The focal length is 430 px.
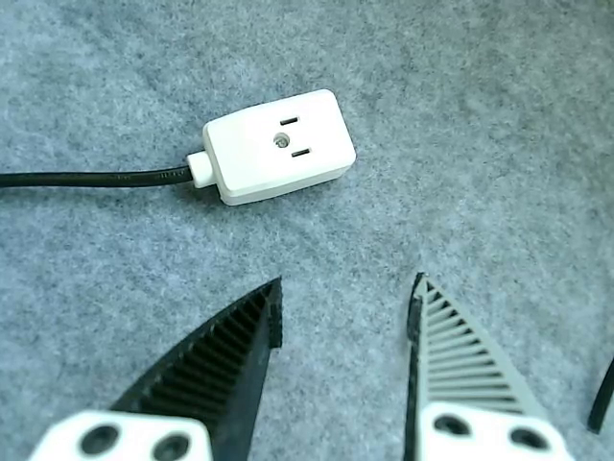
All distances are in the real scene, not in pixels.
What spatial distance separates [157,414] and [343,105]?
0.140 metres

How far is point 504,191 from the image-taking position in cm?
18.8

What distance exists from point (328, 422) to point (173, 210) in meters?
0.094

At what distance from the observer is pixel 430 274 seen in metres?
0.173

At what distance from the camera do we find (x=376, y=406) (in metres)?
0.158

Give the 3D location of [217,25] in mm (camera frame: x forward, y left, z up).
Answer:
(177, 36, 83)

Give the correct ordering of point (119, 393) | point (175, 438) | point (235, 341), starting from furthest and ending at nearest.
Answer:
point (119, 393)
point (235, 341)
point (175, 438)

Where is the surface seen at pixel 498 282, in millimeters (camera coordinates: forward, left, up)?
(179, -79, -22)

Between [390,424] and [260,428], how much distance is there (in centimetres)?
4.7

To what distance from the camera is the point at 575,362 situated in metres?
0.179

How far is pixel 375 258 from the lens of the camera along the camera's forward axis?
0.170m

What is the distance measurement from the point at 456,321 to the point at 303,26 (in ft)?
0.458

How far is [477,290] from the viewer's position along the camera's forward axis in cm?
17.6

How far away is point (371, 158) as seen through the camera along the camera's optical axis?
179 mm

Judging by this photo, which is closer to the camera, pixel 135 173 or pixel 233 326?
pixel 233 326

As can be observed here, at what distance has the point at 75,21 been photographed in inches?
6.48

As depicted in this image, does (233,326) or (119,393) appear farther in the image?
(119,393)

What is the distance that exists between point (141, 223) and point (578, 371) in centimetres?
18.2

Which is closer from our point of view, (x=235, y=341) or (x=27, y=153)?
(x=235, y=341)

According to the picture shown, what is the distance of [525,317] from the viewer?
0.584ft

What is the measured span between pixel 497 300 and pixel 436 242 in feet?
0.112

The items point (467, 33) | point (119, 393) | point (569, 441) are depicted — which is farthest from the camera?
point (467, 33)

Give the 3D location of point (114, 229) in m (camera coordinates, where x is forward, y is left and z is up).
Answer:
(0.152, 0.067, 0.000)
